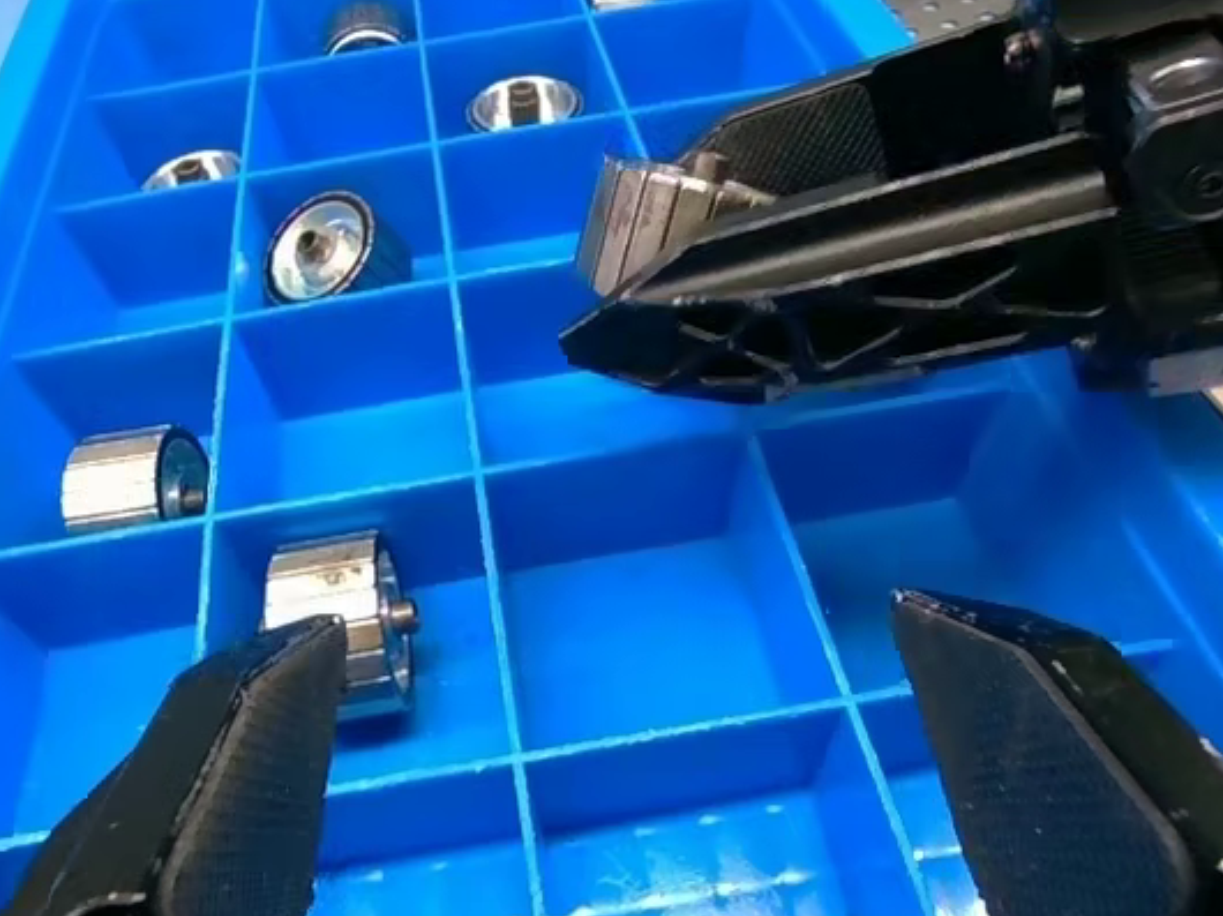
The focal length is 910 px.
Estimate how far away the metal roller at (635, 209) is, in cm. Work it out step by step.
Actual size: about 2.9 cm
Edges: (580, 242), (725, 159)
Size in pixels = sqrt((725 - 580)^2 + (242 - 159)^2) = 167 px
Distance from the camera = focal length * actual size / size in pixels = 910 * 2.9 / 167 = 15.8 cm
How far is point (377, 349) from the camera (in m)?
0.21
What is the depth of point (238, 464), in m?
0.19
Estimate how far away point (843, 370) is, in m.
0.14
